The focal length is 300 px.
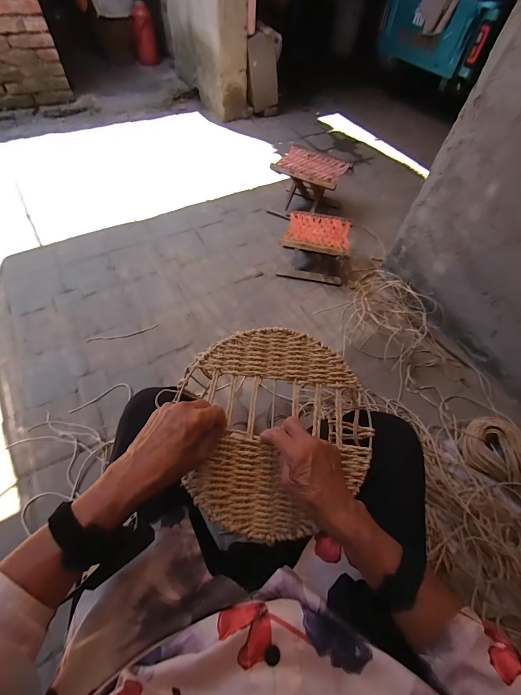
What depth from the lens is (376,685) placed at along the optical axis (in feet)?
0.775

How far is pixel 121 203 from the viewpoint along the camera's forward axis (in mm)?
1712

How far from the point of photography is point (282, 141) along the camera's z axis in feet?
6.972

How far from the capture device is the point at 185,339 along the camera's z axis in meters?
1.121

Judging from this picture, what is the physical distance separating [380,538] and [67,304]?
1.307 meters

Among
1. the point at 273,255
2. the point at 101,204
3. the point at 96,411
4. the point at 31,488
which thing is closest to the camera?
the point at 31,488

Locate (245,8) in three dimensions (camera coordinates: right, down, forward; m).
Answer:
(-0.091, -2.018, 1.789)

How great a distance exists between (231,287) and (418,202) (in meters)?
0.777

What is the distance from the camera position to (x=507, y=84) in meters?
0.756

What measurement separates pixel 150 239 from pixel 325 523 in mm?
1424

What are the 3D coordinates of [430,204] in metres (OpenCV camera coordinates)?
(0.592, -0.497, 1.044)

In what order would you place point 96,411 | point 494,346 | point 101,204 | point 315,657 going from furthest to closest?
1. point 101,204
2. point 494,346
3. point 96,411
4. point 315,657

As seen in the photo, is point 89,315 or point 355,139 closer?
point 89,315

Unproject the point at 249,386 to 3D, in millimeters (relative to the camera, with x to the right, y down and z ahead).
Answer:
(-36, 131, 1010)

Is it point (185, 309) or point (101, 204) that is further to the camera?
point (101, 204)

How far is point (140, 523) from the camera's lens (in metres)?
0.330

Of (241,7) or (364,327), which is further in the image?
(241,7)

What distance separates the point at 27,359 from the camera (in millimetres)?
1047

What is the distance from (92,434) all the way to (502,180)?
55.20 inches

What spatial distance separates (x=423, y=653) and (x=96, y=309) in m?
1.280

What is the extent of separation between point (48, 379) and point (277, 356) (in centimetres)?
93.3

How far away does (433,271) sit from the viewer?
1.150 m

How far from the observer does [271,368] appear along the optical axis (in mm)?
451
